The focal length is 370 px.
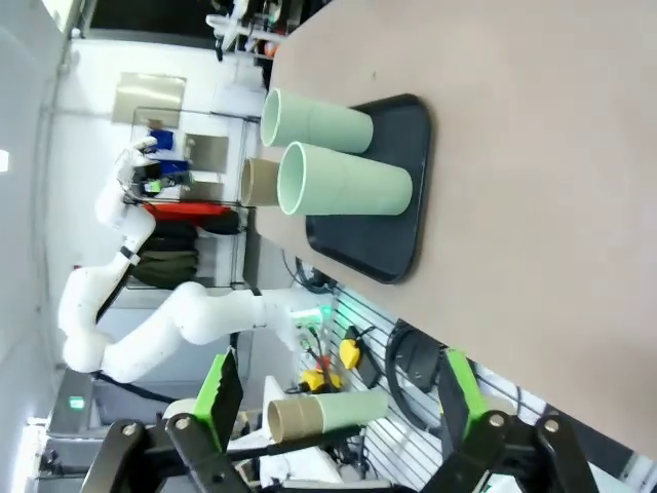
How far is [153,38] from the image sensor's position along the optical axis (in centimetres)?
351.8

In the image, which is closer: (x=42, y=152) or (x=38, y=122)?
(x=38, y=122)

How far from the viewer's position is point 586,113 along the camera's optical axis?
255 millimetres

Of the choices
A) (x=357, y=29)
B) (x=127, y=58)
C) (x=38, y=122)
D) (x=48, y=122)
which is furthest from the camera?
(x=127, y=58)

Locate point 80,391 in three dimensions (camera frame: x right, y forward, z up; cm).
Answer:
(-342.0, 402.4, -188.0)

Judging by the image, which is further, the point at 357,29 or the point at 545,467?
the point at 357,29

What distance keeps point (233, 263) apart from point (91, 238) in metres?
1.77

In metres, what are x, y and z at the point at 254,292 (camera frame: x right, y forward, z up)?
(-0.204, 0.970, -0.101)

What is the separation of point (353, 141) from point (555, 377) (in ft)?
1.41

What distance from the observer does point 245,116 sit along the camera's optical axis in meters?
4.03

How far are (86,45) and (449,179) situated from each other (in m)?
4.56

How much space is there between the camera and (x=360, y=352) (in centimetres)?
82.8

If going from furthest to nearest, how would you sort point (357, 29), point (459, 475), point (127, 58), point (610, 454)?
point (127, 58) → point (357, 29) → point (610, 454) → point (459, 475)

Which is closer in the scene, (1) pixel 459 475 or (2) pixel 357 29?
(1) pixel 459 475

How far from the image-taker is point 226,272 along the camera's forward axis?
14.604ft

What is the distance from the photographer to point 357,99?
1.977 feet

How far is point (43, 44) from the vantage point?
236.2cm

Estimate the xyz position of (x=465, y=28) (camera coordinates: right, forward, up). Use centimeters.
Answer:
(16.5, 37.5, 27.7)

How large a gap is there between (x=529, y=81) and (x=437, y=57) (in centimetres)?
15.6

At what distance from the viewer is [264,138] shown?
1.804ft

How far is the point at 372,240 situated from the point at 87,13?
4.77 m

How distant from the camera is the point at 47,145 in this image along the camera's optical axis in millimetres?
3138

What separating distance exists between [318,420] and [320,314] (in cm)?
35.3
